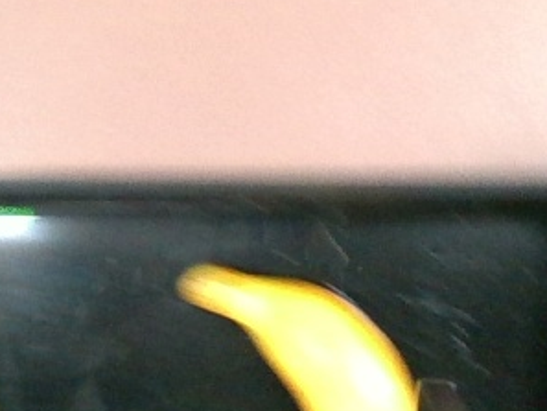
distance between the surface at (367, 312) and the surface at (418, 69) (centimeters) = 10.1
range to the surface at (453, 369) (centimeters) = 29.2
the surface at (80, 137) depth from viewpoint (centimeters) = 29.3
